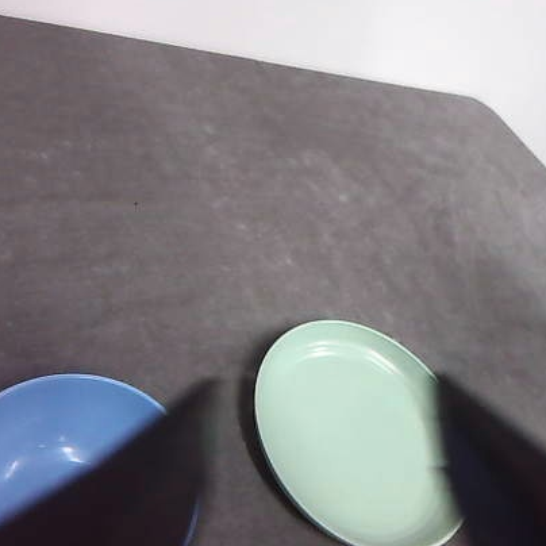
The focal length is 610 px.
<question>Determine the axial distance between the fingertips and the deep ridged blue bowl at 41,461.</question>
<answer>19.9 centimeters</answer>
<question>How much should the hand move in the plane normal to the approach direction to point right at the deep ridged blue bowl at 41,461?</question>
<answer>17.5 centimeters to the left; 18.3 centimeters down</answer>
